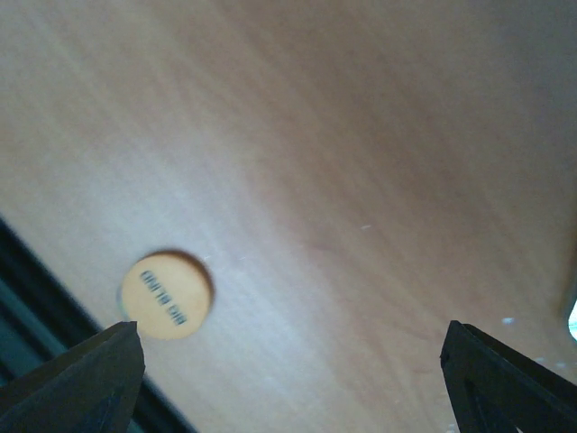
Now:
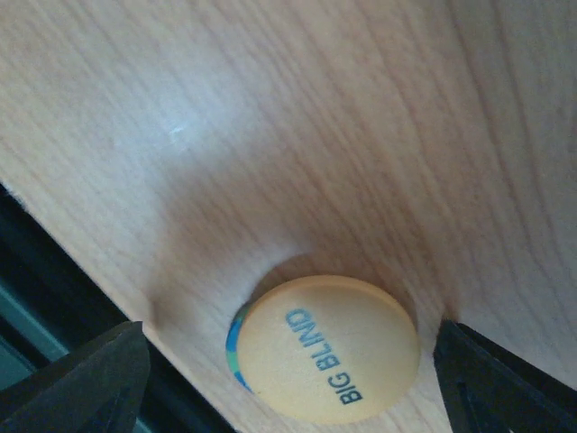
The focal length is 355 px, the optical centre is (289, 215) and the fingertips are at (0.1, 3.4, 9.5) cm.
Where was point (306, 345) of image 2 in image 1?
[153, 290]
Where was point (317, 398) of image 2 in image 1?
[162, 322]
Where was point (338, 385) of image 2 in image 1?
[172, 313]
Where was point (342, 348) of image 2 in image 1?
[171, 291]
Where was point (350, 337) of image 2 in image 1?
[174, 285]
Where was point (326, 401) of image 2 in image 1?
[167, 324]
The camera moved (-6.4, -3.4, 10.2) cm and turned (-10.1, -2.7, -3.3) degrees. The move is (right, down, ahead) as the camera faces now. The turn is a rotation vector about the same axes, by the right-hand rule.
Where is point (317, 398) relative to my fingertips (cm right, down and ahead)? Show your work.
Same point in image 1: (162, 322)
Lens distortion: small
Without the rotation = (162, 322) rotated by (10.1, 2.7, 3.3) degrees = (181, 249)
Parallax in y = 249 - 398 = -149 px
Pixels from centre = 249 - 215 = 34 px
Depth = (focal length * move down - pixels from centre * move ahead) / parallax = (355 * (-3.4) - 34 * 10.2) / (-149) = (-1207 - 346.8) / (-149) = -1553.8 / (-149) = 10.4 cm
Right of the camera = (x - centre x) * depth / focal length = (317 - 289) * 10.4 / 355 = 0.8 cm
Down from the camera = (y - centre y) * depth / focal length = (398 - 215) * 10.4 / 355 = 5.4 cm
From the fingertips = (right, down, depth) - fingertips = (0.8, 5.4, 10.4) - (0.1, 3.4, 9.5) = (0.7, 2.0, 0.9) cm
Is that point where the fingertips would close? no
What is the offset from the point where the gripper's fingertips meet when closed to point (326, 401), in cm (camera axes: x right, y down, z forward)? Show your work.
Same point in image 1: (167, 324)
Lens distortion: small
Without the rotation = (167, 324) rotated by (10.1, 2.7, 3.3) degrees = (185, 251)
Parallax in y = 251 - 401 = -150 px
Pixels from centre = 251 - 215 = 36 px
Depth = (focal length * move down - pixels from centre * move ahead) / parallax = (355 * (-3.4) - 36 * 10.2) / (-150) = (-1207 - 367.2) / (-150) = -1574.2 / (-150) = 10.5 cm
Right of the camera = (x - centre x) * depth / focal length = (326 - 289) * 10.5 / 355 = 1.1 cm
Down from the camera = (y - centre y) * depth / focal length = (401 - 215) * 10.5 / 355 = 5.5 cm
From the fingertips = (right, down, depth) - fingertips = (1.1, 5.5, 10.5) - (0.1, 3.4, 9.5) = (1.0, 2.1, 1.0) cm
Is that point where the fingertips would close? no
